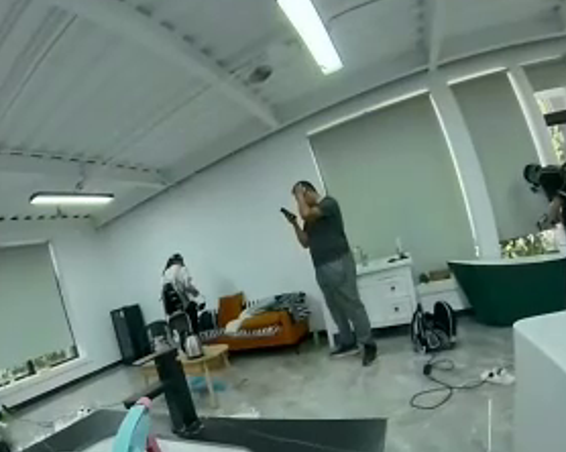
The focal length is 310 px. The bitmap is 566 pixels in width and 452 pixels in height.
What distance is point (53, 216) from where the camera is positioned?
4431mm

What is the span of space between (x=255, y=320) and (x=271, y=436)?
124.05 inches

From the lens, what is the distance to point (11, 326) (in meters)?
3.277

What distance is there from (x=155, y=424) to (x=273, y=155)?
4.081 metres

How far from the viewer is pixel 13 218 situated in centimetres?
371.6

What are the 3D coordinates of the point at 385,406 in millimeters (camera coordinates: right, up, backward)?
(765, -1152, -1894)

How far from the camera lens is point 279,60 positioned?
280.1 cm

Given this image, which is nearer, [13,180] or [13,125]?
[13,125]

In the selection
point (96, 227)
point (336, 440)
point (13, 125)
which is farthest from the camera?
point (96, 227)

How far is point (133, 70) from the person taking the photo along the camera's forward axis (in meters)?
2.367

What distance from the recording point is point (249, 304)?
4.196 meters

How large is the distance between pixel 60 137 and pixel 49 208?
7.024 feet

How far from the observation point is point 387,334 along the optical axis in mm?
3406

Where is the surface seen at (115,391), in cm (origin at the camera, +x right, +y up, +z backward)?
(-214.7, -213.3, -319.3)

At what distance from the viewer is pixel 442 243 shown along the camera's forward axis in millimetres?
3750

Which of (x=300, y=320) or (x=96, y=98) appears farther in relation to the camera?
(x=300, y=320)

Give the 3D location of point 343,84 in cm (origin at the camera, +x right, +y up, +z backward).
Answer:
(74.6, 166.8, -380.8)

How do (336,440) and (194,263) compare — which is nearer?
(336,440)

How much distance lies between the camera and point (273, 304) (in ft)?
12.128

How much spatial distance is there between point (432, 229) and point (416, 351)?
1590 mm

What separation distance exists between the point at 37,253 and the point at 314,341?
4.595m

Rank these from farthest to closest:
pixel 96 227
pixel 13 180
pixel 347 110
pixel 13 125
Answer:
1. pixel 96 227
2. pixel 347 110
3. pixel 13 180
4. pixel 13 125

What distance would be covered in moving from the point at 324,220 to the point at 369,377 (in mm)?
1375
